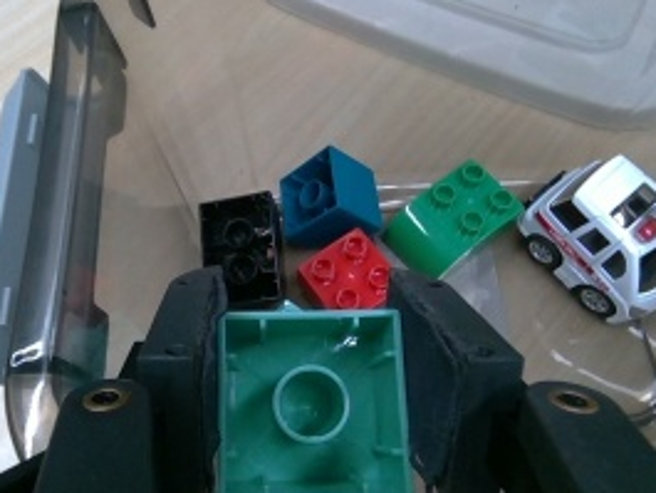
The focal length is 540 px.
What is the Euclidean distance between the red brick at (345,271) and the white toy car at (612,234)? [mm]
about 99 mm
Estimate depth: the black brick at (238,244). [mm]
about 225 mm
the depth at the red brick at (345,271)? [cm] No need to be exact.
about 22 cm
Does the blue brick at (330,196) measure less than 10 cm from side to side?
yes
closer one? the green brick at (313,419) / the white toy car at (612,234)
the green brick
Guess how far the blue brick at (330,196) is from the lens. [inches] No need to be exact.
about 9 in
